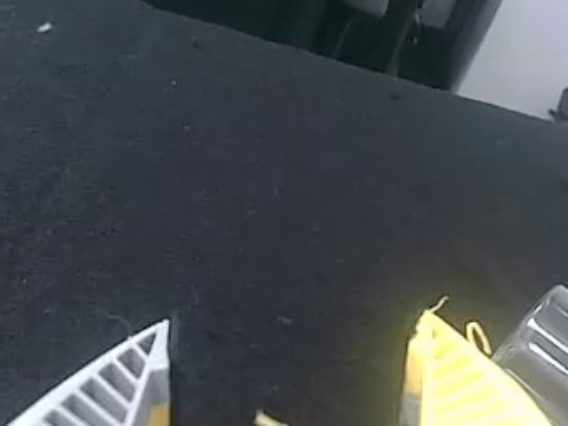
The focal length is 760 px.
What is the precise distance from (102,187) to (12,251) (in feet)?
0.164

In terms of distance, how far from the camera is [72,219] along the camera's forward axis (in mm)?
284

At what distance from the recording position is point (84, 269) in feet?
0.877

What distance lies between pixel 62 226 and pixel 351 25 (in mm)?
737

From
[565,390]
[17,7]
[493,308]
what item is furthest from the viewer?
[17,7]

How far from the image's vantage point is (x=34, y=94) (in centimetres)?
33.4

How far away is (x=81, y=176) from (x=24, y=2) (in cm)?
13.4

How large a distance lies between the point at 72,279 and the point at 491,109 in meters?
0.277

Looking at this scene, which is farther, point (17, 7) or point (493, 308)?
point (17, 7)

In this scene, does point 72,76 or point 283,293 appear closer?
point 283,293

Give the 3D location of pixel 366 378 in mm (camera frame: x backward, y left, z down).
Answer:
(-269, -29, 58)

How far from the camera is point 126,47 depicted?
383 millimetres

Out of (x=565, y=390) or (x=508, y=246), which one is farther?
(x=508, y=246)

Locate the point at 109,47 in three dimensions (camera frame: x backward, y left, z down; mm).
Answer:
(-378, 87, -82)

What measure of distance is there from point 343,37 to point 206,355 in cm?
77.2

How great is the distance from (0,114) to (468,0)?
1.705 m

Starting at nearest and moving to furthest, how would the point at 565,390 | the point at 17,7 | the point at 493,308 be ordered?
the point at 565,390 → the point at 493,308 → the point at 17,7

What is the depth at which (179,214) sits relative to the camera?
0.994ft

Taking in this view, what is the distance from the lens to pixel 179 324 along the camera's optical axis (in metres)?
0.262

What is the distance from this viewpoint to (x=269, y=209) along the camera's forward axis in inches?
12.69

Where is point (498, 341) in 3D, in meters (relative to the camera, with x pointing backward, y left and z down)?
(-0.300, -0.084, 0.050)

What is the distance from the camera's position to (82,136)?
322 millimetres

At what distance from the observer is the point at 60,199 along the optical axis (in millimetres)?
290
